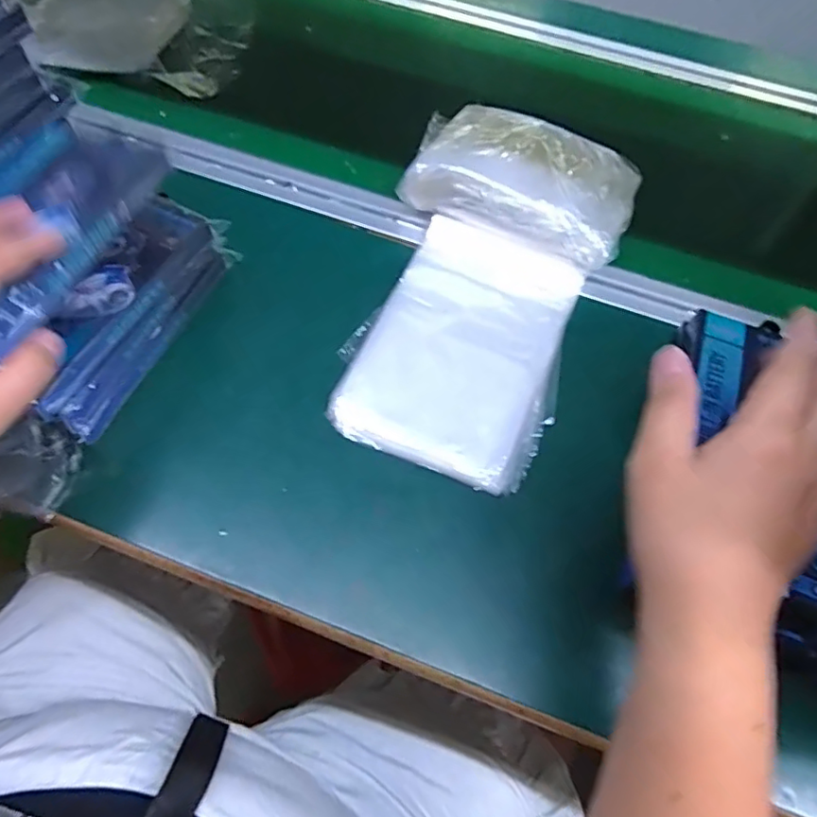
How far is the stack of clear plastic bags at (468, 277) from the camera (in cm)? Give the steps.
Opposite edges: (546, 121), (412, 462)
Real size ~ 27.3 cm
Apparent size = sqrt((546 - 412)**2 + (462 - 121)**2) = 366 px
Focal length ~ 570 px
Distance = focal length * real size / apparent size = 570 * 27.3 / 366 = 42.5 cm
